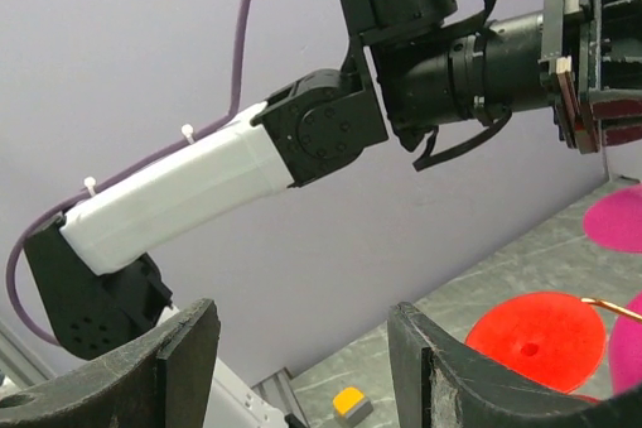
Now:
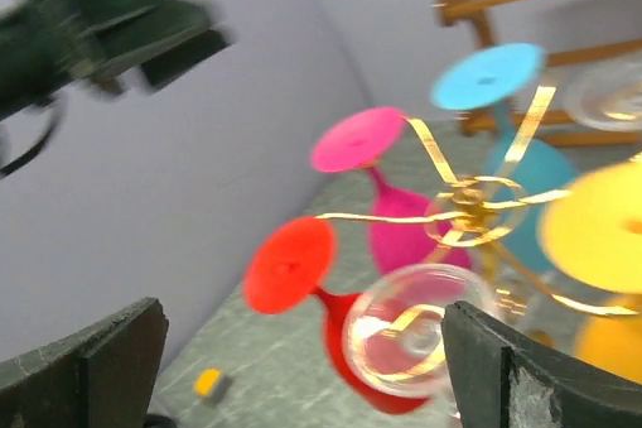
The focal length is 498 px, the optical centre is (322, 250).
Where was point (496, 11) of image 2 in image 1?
out of view
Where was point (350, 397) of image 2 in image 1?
out of view
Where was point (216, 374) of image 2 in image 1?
[359, 396]
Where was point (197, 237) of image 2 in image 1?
[378, 250]
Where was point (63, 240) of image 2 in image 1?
[258, 218]
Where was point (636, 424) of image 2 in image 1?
on the gripper
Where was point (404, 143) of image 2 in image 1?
hidden
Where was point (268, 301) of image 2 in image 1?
hidden
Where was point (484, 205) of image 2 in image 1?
out of view
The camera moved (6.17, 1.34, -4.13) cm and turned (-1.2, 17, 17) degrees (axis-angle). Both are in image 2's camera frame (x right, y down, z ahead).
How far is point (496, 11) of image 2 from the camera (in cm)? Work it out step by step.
Match in image 1: out of view, so can't triangulate
Depth ≈ 71.5 cm
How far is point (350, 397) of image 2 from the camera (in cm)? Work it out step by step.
Match in image 1: out of view, so can't triangulate
Depth ≈ 63.6 cm
